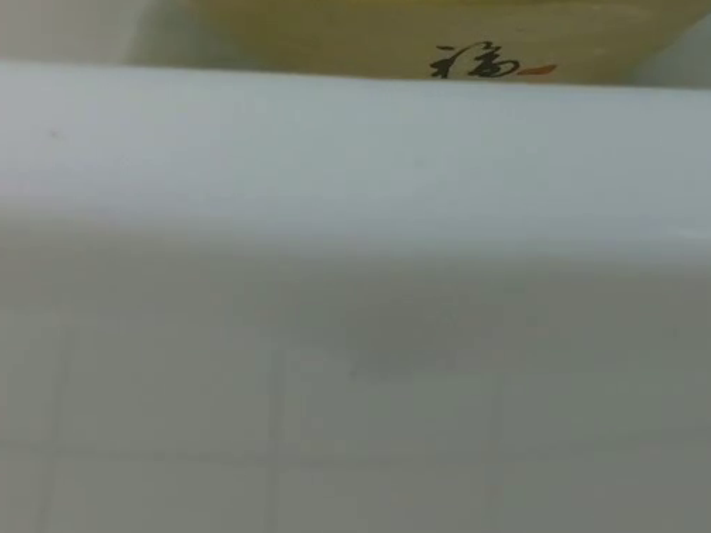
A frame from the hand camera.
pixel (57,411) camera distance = 17.7 cm
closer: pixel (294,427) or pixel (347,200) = Pixel (347,200)
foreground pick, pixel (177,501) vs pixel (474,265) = Pixel (474,265)
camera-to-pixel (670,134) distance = 13.1 cm
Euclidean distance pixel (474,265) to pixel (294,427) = 5.9 cm
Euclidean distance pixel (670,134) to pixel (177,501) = 9.7 cm
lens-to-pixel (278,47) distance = 32.6 cm
